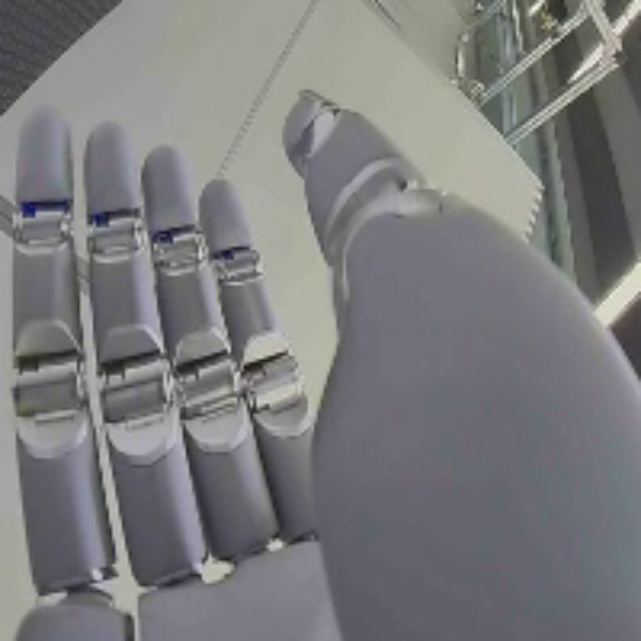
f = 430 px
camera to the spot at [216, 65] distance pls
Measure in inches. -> 46.6in
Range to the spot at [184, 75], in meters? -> 1.146m
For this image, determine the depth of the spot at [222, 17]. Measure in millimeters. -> 1163mm
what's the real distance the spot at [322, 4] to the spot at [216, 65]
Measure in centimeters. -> 36.4cm
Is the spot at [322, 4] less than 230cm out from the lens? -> yep
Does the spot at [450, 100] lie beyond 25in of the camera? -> yep
